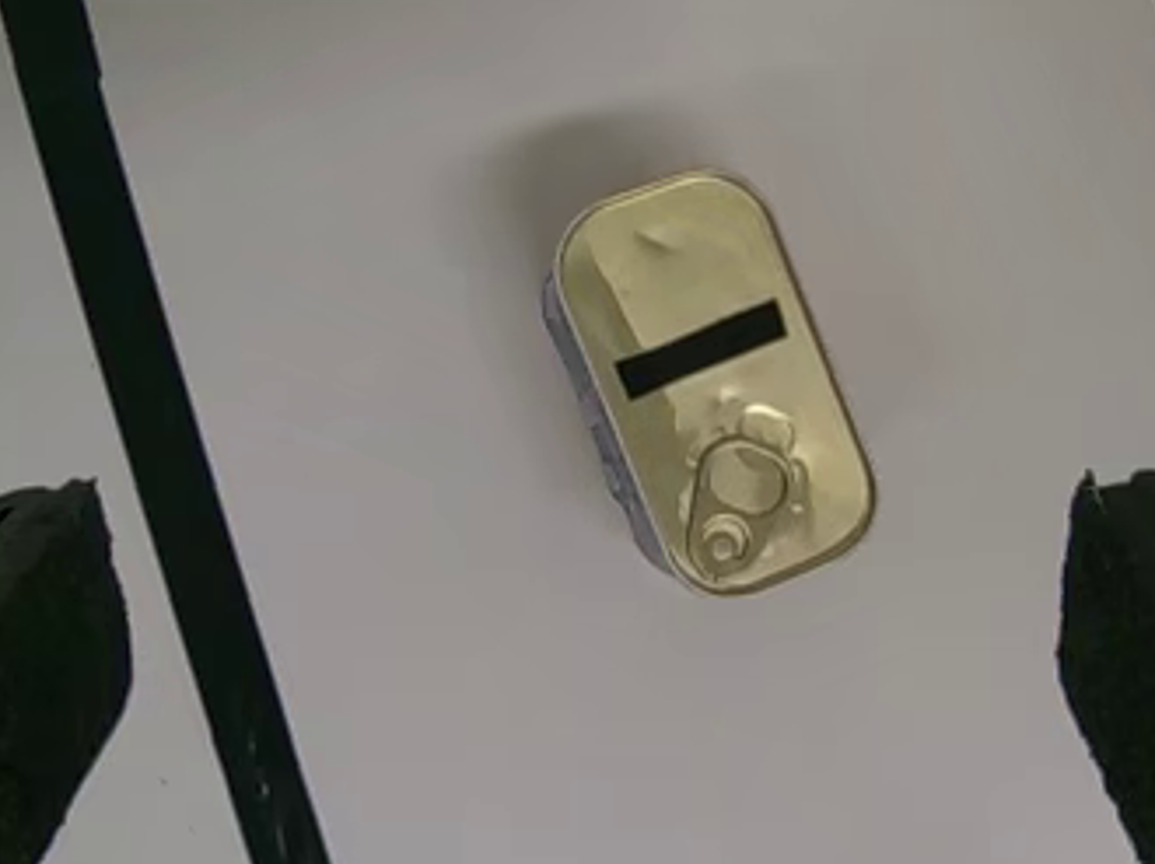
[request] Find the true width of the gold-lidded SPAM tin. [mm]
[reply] 60 mm
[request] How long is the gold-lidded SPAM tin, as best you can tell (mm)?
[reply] 101 mm
